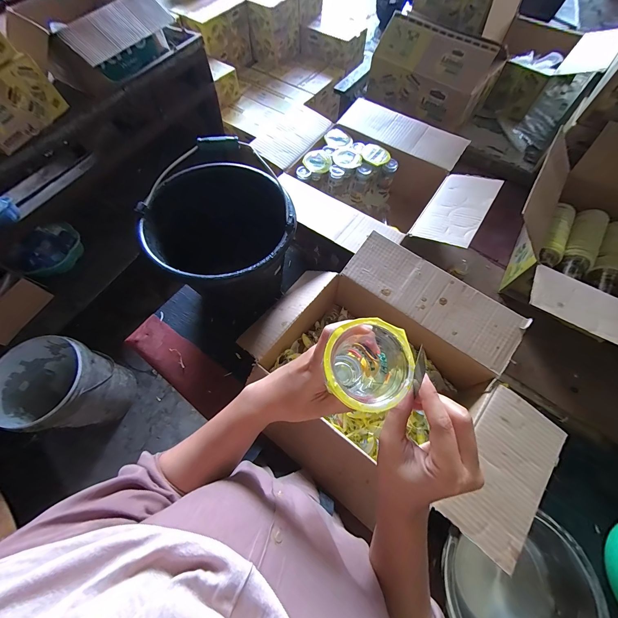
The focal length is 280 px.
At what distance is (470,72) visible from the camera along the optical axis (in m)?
0.754

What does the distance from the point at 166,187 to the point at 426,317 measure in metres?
0.543

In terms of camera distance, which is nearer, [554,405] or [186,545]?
[186,545]

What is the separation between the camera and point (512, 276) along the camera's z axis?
0.650 meters

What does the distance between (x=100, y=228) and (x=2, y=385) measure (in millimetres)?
657

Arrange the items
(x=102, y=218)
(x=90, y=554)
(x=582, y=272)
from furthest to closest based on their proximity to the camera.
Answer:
(x=102, y=218) → (x=582, y=272) → (x=90, y=554)

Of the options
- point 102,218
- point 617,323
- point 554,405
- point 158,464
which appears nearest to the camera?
point 158,464

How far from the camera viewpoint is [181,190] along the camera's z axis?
0.535 meters

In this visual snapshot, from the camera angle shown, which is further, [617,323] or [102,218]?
[102,218]

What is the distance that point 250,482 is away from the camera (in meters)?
0.291

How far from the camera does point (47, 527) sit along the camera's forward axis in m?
0.199

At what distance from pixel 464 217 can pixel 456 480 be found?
55.8 centimetres

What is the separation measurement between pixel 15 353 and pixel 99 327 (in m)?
0.283

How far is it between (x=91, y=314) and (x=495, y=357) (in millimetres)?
1447

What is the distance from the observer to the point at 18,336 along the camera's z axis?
1.012 metres

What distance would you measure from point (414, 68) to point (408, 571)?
45.19 inches

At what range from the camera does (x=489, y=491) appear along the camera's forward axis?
396 mm

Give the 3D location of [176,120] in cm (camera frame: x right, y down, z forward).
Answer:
(-54.6, -77.5, 113.1)

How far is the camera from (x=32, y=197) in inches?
59.32

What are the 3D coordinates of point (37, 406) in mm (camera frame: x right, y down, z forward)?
(-1080, 389, 1093)

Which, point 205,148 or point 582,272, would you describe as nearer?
point 205,148

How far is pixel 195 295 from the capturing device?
68.4 centimetres

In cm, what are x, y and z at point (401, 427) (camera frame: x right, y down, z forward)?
(7.5, 9.6, 22.4)
